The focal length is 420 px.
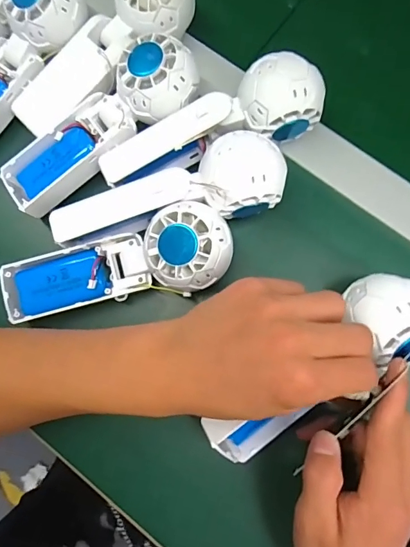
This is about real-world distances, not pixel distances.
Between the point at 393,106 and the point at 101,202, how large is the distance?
26.8cm

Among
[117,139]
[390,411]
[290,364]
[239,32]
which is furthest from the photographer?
[239,32]

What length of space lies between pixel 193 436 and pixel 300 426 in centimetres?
8.0

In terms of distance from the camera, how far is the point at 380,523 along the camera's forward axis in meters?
0.24

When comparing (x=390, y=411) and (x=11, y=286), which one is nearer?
(x=390, y=411)

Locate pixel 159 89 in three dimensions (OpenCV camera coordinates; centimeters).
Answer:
(-3.3, -13.3, 30.0)

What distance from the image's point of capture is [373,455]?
252 mm

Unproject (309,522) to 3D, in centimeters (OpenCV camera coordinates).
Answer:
(6.1, 14.7, 25.6)

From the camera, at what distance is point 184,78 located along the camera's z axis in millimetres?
306

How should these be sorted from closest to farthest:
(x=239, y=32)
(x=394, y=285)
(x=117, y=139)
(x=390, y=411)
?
(x=390, y=411)
(x=394, y=285)
(x=117, y=139)
(x=239, y=32)

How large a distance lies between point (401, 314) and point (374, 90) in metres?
0.22

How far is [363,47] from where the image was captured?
37.2 centimetres

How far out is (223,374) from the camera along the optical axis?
236 millimetres

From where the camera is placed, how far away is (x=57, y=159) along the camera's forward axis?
331 millimetres

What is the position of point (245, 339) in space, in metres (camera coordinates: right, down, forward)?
(0.022, 0.035, 0.227)

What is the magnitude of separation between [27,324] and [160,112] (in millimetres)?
189

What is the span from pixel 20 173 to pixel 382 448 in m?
0.32

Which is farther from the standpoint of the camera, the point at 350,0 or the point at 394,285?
the point at 350,0

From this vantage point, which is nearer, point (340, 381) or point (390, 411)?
point (340, 381)

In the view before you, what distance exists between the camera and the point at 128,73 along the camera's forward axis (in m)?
0.31

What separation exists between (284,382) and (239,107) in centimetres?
20.6

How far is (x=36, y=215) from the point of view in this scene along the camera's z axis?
334 millimetres

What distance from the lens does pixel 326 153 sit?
1.142 ft
